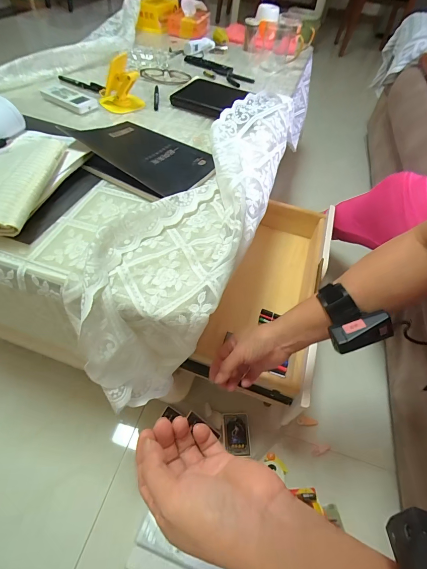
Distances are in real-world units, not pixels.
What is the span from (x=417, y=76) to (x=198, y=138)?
110.7 cm

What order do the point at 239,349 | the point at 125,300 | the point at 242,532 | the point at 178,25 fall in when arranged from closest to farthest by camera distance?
the point at 242,532
the point at 125,300
the point at 239,349
the point at 178,25

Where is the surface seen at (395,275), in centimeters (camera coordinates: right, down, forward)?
(21.9, -1.1, 35.1)

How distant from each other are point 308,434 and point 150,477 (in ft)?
1.937

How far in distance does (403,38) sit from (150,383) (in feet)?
6.012

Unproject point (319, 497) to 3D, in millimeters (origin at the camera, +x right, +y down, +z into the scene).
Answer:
(224, 448, 613)

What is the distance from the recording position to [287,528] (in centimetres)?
17.3

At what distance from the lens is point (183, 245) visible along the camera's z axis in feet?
1.330

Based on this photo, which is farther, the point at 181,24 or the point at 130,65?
the point at 181,24

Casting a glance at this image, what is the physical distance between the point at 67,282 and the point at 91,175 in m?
0.235

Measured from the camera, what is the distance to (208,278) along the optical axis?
36.1 centimetres

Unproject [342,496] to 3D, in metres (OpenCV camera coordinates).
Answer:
(0.276, 0.452, 0.622)

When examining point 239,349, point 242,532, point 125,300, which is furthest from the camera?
point 239,349

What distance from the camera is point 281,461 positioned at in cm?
64.6

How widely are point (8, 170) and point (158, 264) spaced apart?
0.266 m

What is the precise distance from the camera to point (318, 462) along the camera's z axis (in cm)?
65.3

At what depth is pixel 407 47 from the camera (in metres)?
1.186

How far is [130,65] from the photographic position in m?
0.773

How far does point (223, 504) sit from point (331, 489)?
0.595 meters

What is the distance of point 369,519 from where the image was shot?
598 millimetres

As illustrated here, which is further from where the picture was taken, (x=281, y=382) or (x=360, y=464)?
(x=360, y=464)

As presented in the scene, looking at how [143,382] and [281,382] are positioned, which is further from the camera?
[281,382]

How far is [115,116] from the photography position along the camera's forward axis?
0.646m
